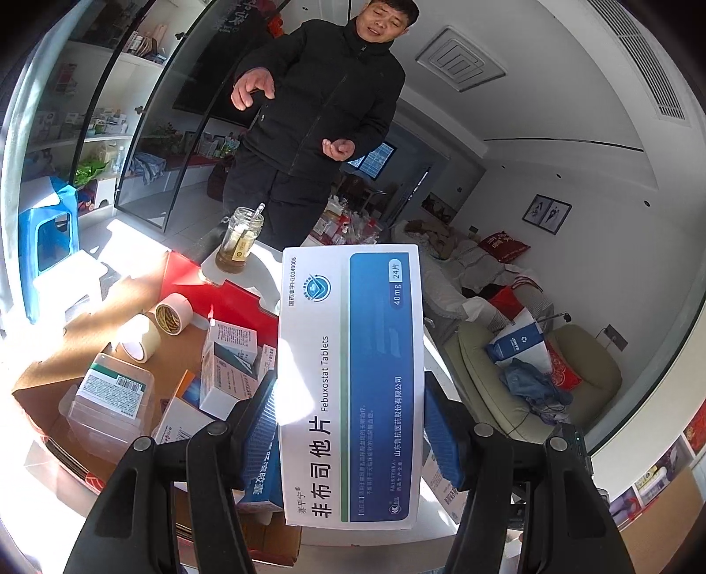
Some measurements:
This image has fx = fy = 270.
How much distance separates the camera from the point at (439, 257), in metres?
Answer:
3.442 m
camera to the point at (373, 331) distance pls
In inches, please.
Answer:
4.4 in
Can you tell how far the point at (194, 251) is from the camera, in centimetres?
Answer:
48.3 cm
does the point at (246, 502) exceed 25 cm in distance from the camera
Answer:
Nope
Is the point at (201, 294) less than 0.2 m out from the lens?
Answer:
Nope
